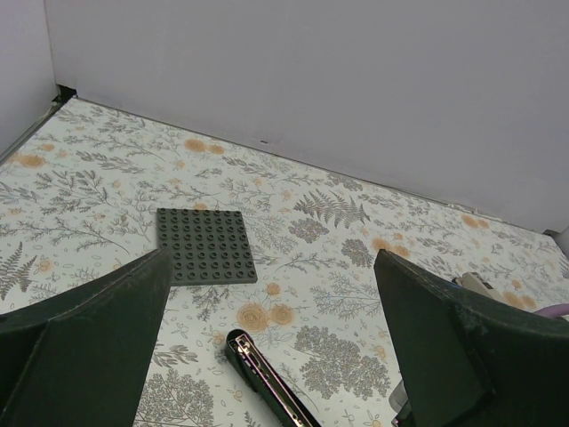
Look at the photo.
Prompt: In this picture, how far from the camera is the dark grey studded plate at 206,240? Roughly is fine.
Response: I'd estimate 49 centimetres.

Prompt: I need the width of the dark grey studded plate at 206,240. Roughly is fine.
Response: The dark grey studded plate at 206,240: about 11 centimetres.

